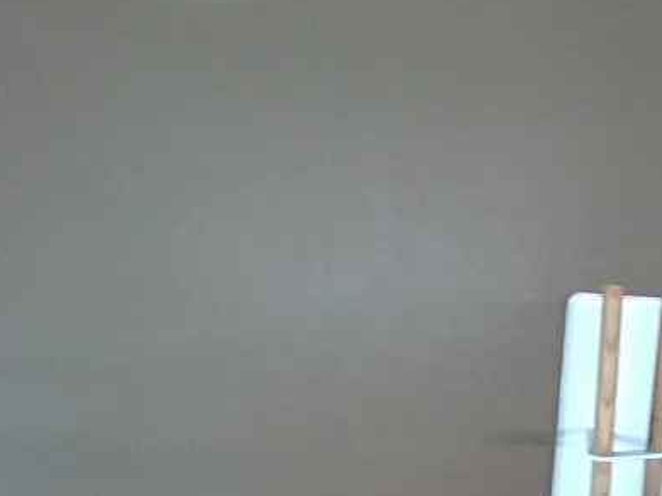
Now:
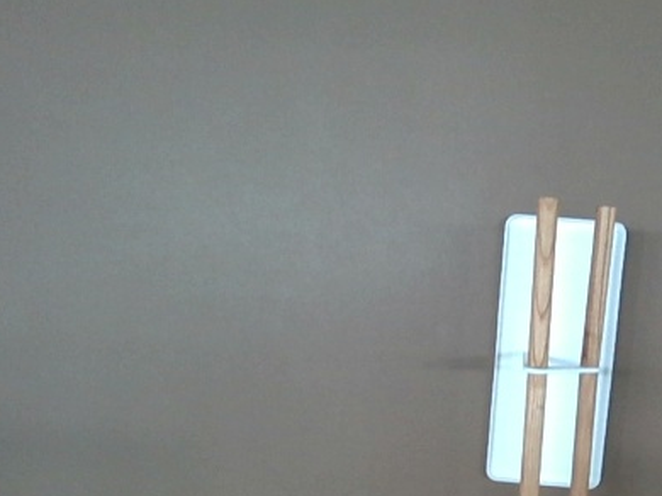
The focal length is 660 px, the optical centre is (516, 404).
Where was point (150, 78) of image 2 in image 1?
[231, 170]
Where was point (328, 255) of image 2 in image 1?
[394, 333]
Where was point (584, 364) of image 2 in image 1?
[650, 449]
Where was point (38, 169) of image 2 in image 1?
[128, 255]
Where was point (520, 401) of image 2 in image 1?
[584, 486]
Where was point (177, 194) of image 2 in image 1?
[252, 276]
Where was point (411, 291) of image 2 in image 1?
[474, 368]
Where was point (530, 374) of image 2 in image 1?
[595, 461]
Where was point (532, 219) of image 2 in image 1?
[596, 299]
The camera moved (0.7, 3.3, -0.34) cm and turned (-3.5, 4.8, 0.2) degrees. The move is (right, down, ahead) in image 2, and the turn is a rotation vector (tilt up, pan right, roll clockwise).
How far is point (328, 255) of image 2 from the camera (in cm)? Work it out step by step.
In image 1: (394, 333)
Lens distortion: small
With the camera's turn undone = (394, 333) rotated by (3.5, -4.8, -0.2) degrees = (334, 291)
Parallax in y = 291 - 255 = 36 px
Pixels from centre = 291 - 404 = -113 px
Depth = (focal length · move down - pixels from centre · move ahead) / parallax = (660 · 3.3 - (-113) · (-0.34)) / 36 = (2178 - 38.42) / 36 = 2139.58 / 36 = 59.4 cm
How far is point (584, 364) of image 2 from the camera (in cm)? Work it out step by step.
In image 1: (650, 449)
Lens distortion: small
With the camera's turn undone = (650, 449) rotated by (3.5, -4.8, -0.2) degrees = (593, 408)
Parallax in y = 408 - 364 = 44 px
Pixels from centre = 408 - 404 = 4 px
Depth = (focal length · move down - pixels from centre · move ahead) / parallax = (660 · 3.3 - 4 · (-0.34)) / 44 = (2178 - (-1.36)) / 44 = 2179.36 / 44 = 49.5 cm
